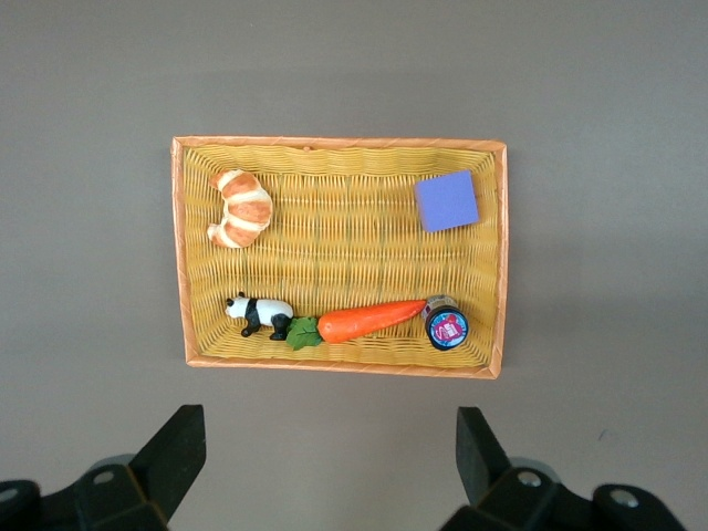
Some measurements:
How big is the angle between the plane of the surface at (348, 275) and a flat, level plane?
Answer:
2 deg
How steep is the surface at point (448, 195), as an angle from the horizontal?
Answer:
3 deg
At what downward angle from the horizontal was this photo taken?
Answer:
83 deg
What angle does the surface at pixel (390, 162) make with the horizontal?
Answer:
64 deg
